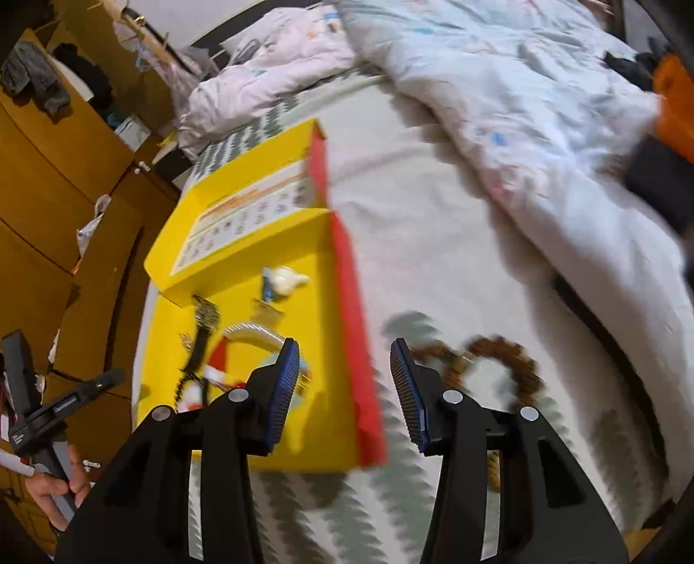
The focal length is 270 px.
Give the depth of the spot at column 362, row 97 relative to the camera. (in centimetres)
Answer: Approximately 52.1 centimetres.
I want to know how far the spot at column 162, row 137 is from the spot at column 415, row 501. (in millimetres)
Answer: Around 2107 millimetres.
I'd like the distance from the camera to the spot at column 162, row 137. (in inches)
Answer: Approximately 53.0 inches.
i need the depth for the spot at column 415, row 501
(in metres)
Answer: Around 0.161 metres.
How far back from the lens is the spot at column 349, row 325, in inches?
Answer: Looks like 8.2 inches.
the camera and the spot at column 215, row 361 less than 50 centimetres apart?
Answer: Yes
